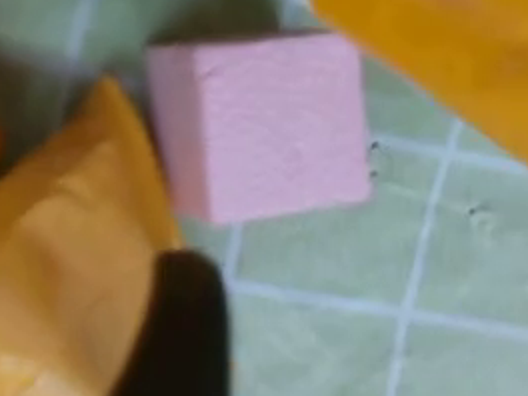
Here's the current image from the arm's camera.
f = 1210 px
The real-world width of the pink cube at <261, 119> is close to 1.7 in.
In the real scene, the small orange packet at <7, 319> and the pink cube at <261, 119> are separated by 2.6 in, point to point.
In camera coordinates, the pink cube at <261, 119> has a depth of 9.9 in.
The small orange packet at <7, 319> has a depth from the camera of 9.1 in.
